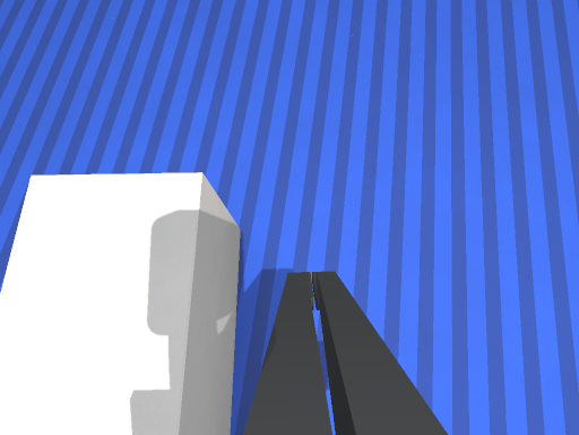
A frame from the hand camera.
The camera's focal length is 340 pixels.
the point at 486,375 vs the box located at 120,307 closest - the box located at 120,307
range the box located at 120,307 to the point at 564,25 - 0.375 meters
the point at 449,383 depth estimate - 0.201 meters
measured depth of the point at 568,75 - 0.262 meters
the point at 209,129 depth from viewpoint - 0.262 meters
depth difference (the point at 564,25 farther than the point at 525,301) - 0.064 meters
depth to the point at 105,27 - 0.299 meters
real distance the point at 105,27 to the point at 568,75 - 0.382 meters
